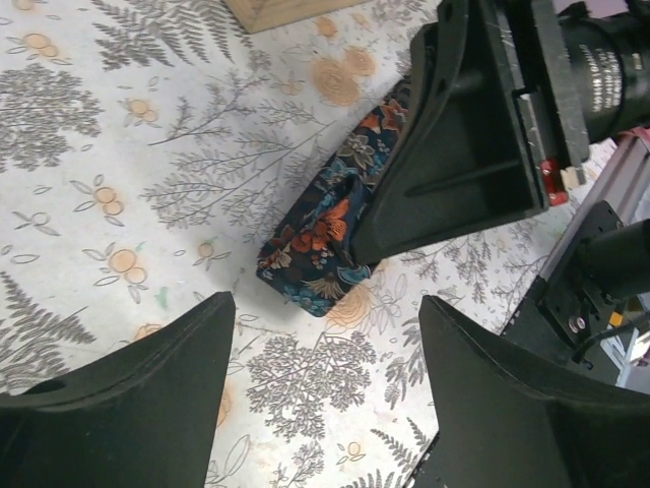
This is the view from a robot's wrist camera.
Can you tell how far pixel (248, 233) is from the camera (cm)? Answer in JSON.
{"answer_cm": 26.1}
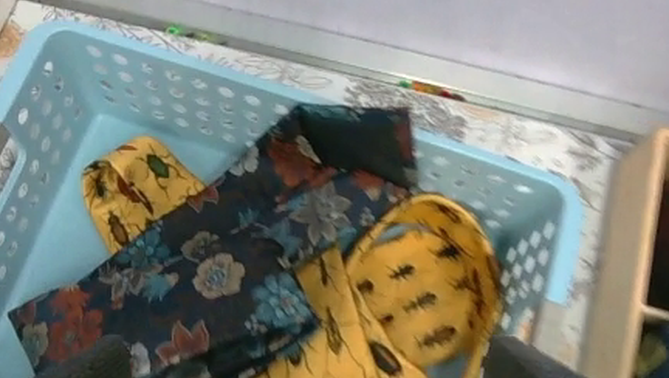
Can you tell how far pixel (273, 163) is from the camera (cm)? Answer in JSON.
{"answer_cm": 39.1}
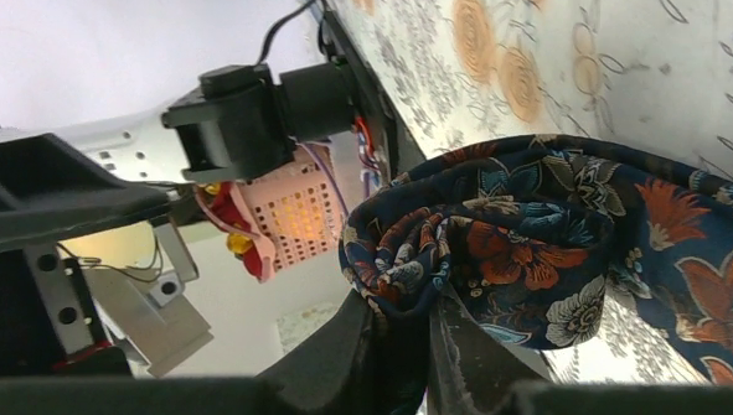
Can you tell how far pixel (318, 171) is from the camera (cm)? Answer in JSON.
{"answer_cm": 92.1}
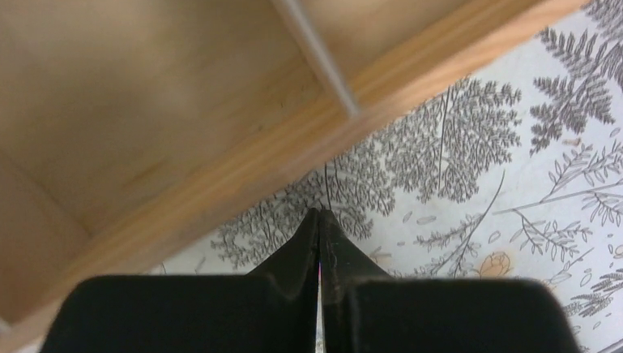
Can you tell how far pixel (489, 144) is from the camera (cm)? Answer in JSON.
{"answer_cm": 15.0}
